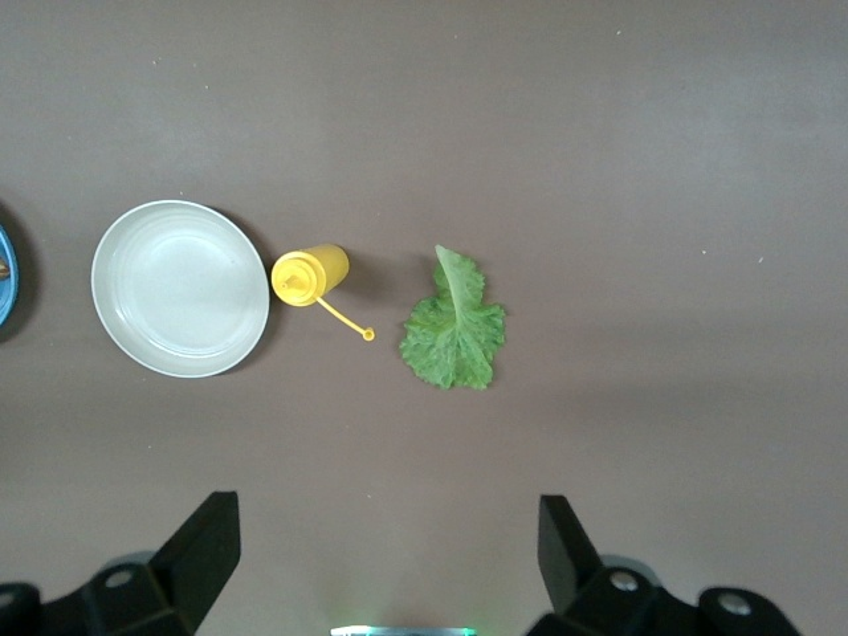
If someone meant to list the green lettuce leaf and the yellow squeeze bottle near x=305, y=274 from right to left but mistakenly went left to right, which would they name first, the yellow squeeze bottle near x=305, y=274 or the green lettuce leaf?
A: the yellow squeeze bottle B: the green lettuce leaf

A

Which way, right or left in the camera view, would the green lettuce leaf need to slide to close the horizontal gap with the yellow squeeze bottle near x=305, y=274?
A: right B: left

B

